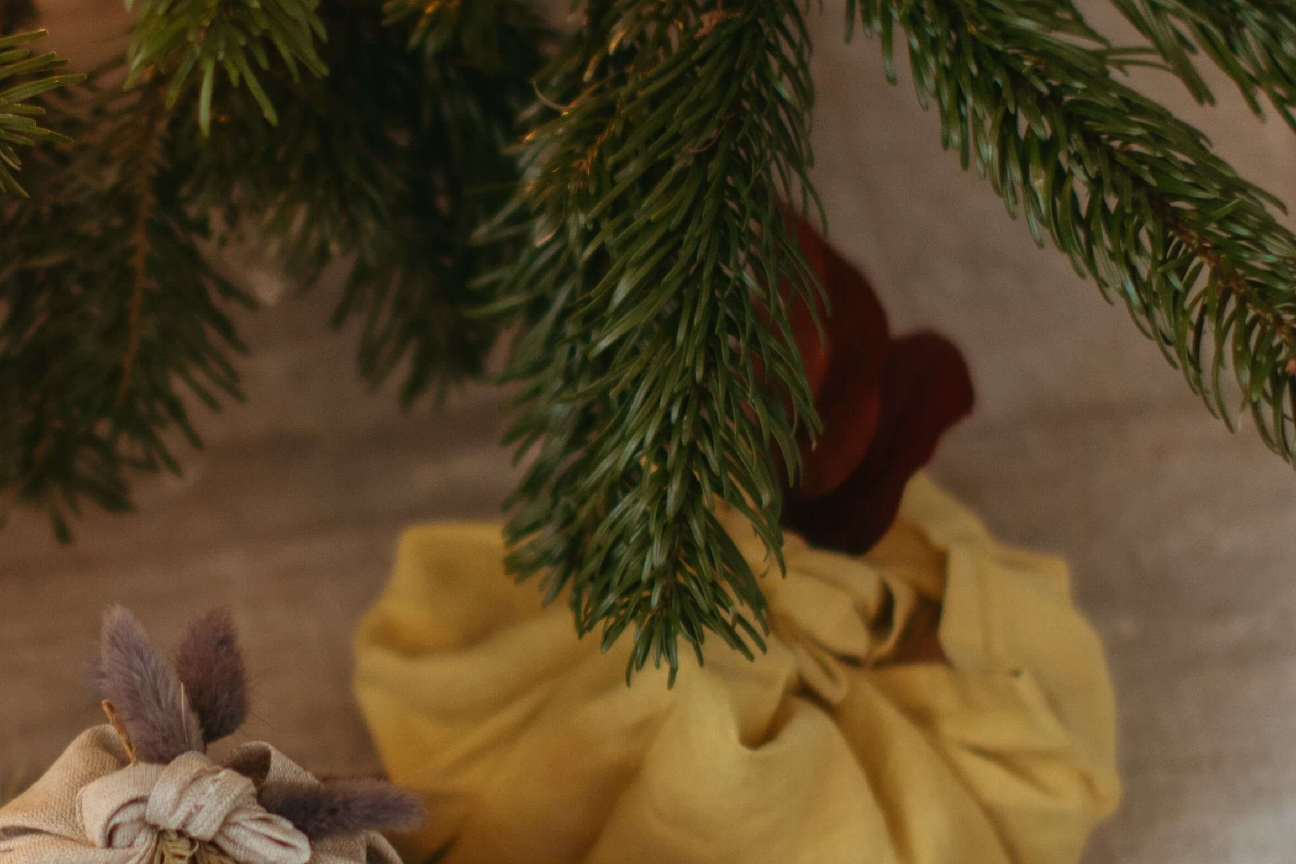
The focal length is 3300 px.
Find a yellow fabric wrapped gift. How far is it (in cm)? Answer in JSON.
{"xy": [751, 739], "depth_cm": 85.0}
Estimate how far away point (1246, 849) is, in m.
0.923
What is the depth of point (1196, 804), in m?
0.931
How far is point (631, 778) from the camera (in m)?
0.854
